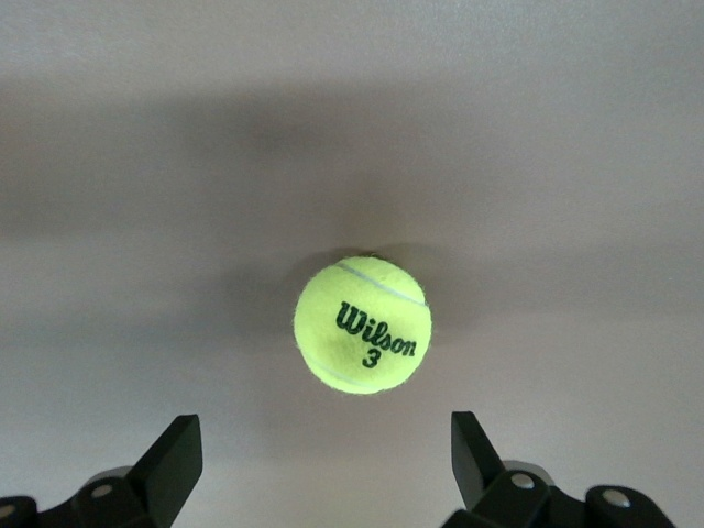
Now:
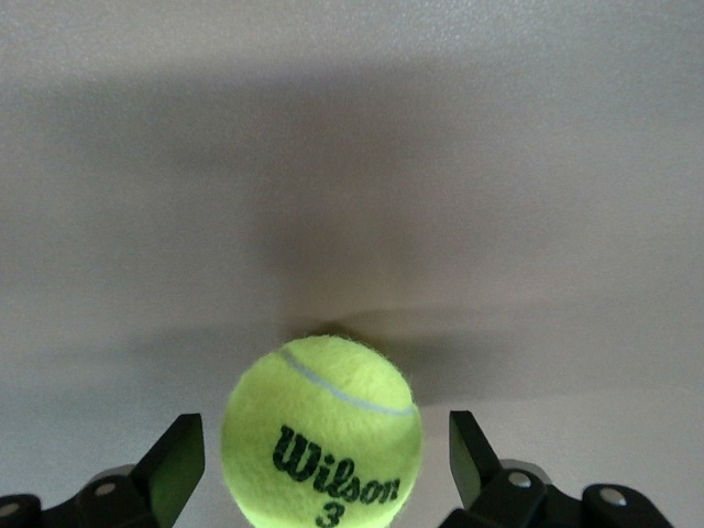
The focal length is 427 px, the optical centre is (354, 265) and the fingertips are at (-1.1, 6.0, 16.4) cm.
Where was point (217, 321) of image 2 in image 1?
[286, 252]
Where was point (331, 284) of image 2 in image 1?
[370, 223]
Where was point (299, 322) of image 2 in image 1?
[346, 252]
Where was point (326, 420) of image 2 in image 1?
[370, 298]
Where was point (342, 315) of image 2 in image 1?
[377, 246]
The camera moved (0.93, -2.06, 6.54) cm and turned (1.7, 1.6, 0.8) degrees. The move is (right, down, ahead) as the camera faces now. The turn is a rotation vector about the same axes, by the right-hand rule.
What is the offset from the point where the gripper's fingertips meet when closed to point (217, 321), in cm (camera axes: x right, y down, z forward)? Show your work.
Match in image 1: (286, 252)
Lens distortion: small
With the camera's turn undone = (286, 252) rotated by (-1.7, -1.6, -0.8) degrees = (274, 266)
Shift in x = 274 - 217 = 57 px
Pixels from centre = 274 - 354 = -80 px
Depth = (focal length * move right - pixels from centre * move ahead) / shift = (427 * 0.93 - (-80) * 6.54) / 57 = (397.11 - (-523.2)) / 57 = 920.31 / 57 = 16.1 cm
Right of the camera = (x - centre x) * depth / focal length = (217 - 354) * 16.1 / 427 = -5.2 cm
Down from the camera = (y - centre y) * depth / focal length = (321 - 265) * 16.1 / 427 = 2.1 cm
From the fingertips = (right, down, depth) - fingertips = (-5.2, 2.1, 16.1) - (-1.1, 6.0, 16.4) = (-4.1, -3.9, -0.3) cm
Is that point where the fingertips would close? no
